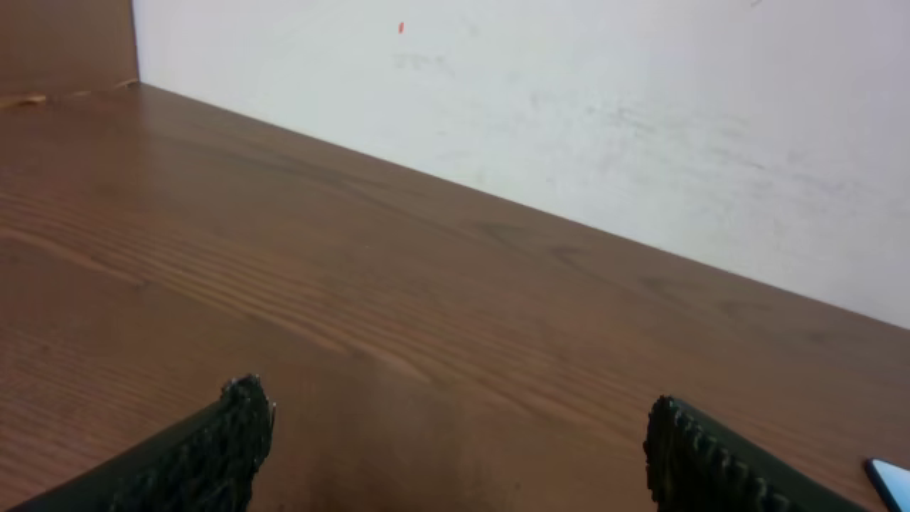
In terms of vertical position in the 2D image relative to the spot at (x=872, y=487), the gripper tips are further up.
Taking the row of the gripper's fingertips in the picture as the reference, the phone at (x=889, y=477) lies below it.
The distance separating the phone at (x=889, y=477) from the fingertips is 43.5 cm.
